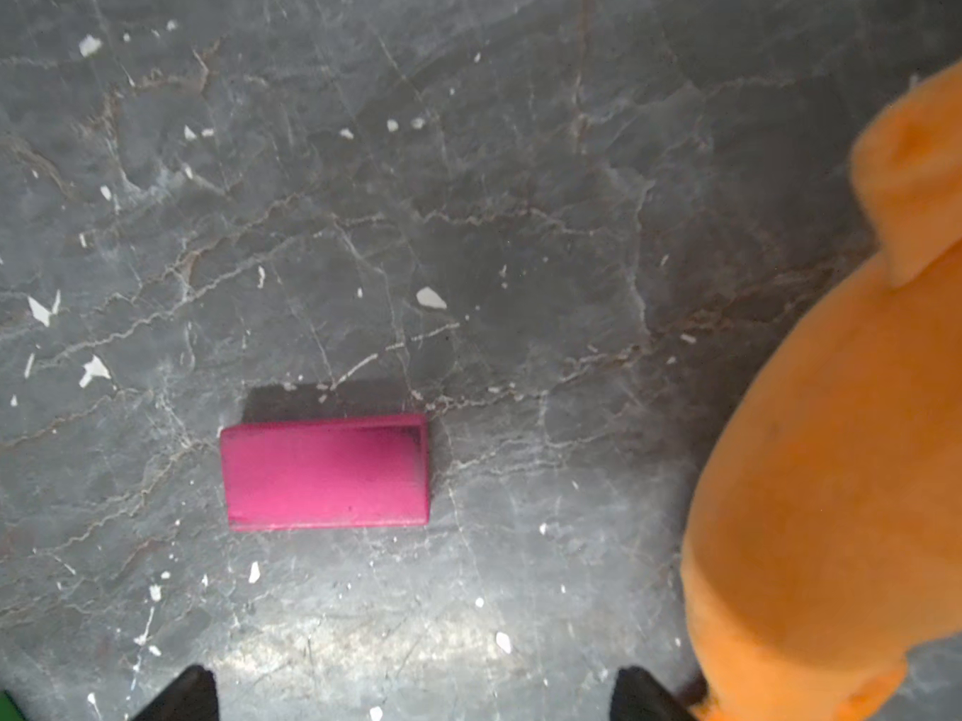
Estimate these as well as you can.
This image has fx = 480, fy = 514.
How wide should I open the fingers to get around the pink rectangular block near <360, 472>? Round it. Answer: 1 in
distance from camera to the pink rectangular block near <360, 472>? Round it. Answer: 5 in
